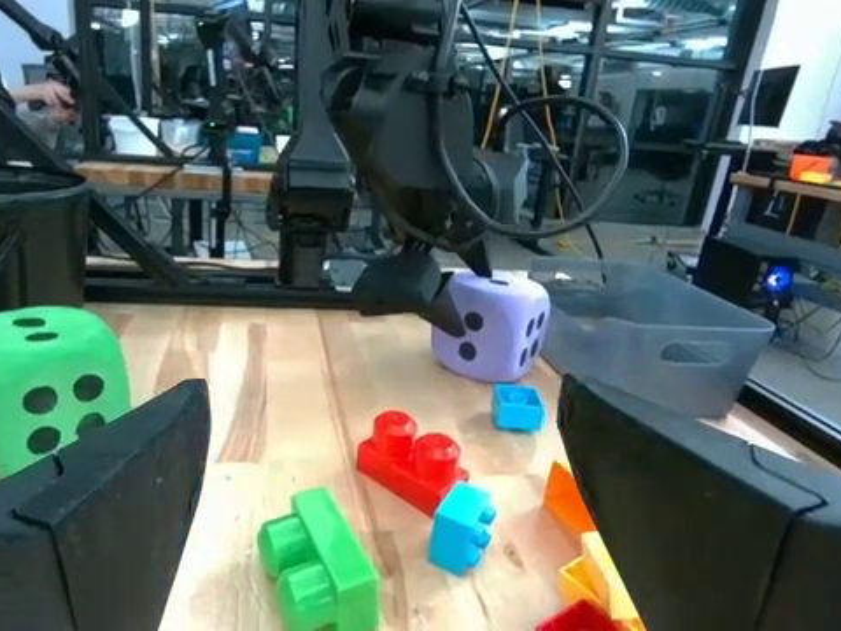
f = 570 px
> Raising the minimum range of a depth filter until one of the blue brick at (461, 519) or the purple die at (489, 356) is dropped, which goes first?
the blue brick
> Which is horizontally closer to the image's left edge, the small green brick at (318, 563) or the purple die at (489, 356)?
the small green brick
> If I crop the image to keep only what lies left of the gripper, will the blue brick at (461, 519) still be in the crop?
no
> If the photo were rotated 180 degrees, would the purple die at (489, 356) be to the left or right of the small green brick at (318, 563)?
left
> Making a collage where they overlap and the real depth order is kept, which of the blue brick at (461, 519) or the purple die at (489, 356) goes behind?
the purple die
> A curtain is raised over the photo from its bottom edge. Which of the purple die at (489, 356) or the blue brick at (461, 519) gets covered first?
the blue brick
